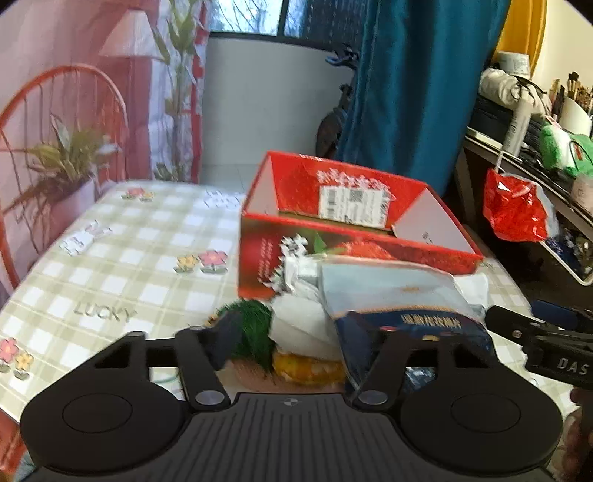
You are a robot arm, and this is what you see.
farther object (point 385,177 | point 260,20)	Point 260,20.
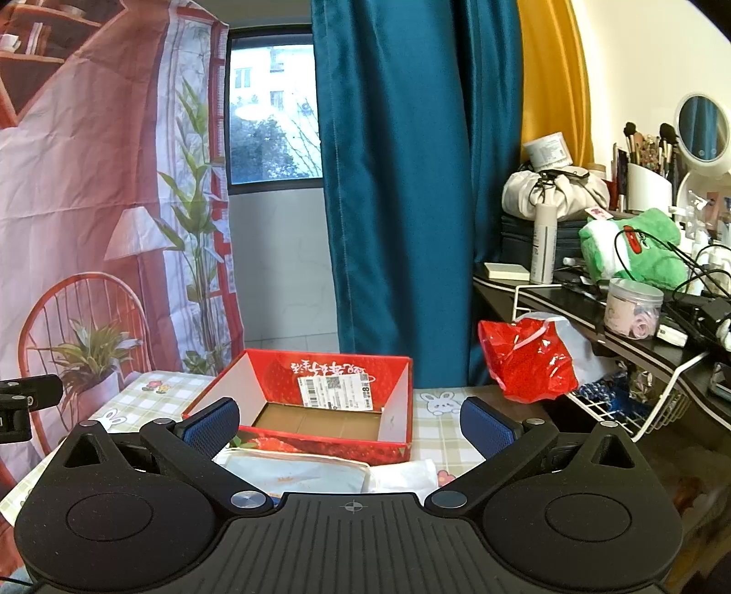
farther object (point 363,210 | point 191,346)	Point 191,346.
